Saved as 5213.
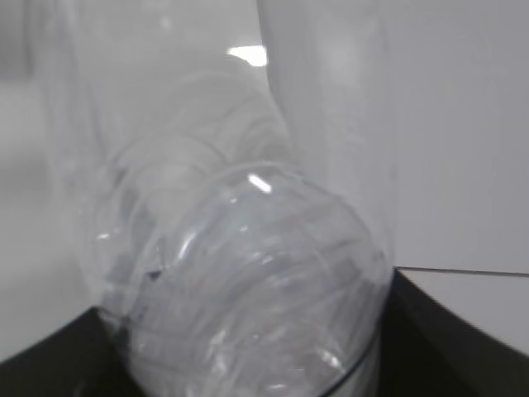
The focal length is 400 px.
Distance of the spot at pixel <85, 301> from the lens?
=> 23.4 cm.
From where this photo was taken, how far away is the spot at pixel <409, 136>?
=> 31.8 cm.
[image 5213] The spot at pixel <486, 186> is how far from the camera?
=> 29.2 cm.
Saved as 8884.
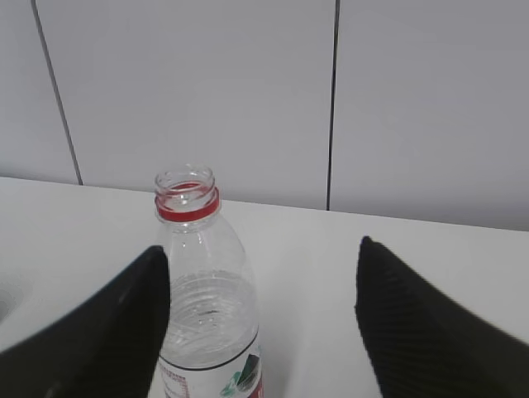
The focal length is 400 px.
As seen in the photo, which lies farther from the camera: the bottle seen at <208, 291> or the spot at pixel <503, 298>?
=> The spot at pixel <503, 298>.
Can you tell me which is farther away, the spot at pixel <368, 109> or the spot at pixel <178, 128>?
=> The spot at pixel <178, 128>.
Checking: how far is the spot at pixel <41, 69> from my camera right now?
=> 60.0 cm.
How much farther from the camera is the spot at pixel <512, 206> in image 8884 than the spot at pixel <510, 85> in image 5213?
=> 25.8 cm.
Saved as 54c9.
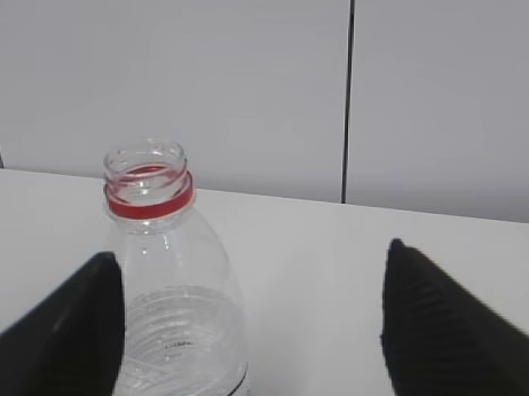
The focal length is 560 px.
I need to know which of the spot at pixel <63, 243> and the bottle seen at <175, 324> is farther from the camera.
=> The spot at pixel <63, 243>.
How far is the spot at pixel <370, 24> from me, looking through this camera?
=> 49.2 cm.
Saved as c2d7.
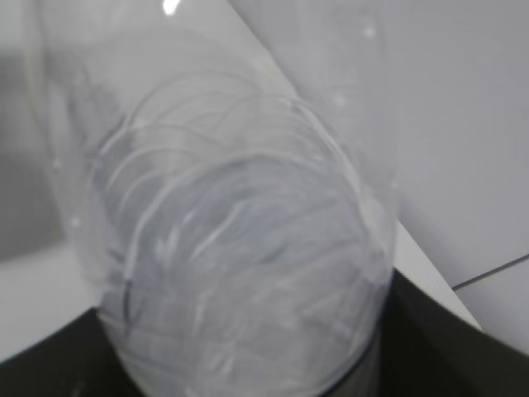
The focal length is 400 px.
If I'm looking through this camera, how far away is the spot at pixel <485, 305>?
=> 36.1 cm.
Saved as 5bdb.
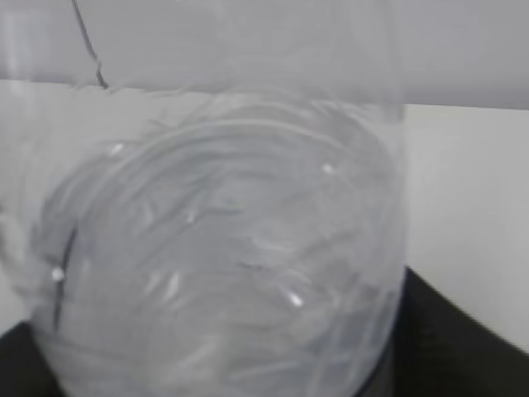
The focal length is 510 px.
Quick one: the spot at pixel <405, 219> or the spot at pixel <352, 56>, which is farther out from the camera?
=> The spot at pixel <352, 56>.
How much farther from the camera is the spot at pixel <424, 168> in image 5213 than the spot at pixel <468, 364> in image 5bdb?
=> 24.0 cm.
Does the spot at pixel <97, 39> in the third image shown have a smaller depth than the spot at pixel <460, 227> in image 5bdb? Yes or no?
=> No.
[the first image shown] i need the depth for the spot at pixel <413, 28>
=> 30.2 cm.
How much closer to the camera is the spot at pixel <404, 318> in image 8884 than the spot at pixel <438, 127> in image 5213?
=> 21.4 cm.
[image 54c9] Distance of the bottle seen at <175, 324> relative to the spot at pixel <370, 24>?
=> 36.7 cm.
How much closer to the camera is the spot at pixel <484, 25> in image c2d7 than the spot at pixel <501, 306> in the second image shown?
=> 12.1 cm.
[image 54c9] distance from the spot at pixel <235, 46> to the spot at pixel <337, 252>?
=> 21.7 cm.
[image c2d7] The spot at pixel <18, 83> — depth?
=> 27.4 cm.
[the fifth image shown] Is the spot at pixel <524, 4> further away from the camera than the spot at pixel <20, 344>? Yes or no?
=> Yes.
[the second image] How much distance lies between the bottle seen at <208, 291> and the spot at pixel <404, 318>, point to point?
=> 13.5 cm.
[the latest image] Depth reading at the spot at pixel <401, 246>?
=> 26.4 cm.
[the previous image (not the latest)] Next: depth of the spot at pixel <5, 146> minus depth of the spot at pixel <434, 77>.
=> -8.2 cm.
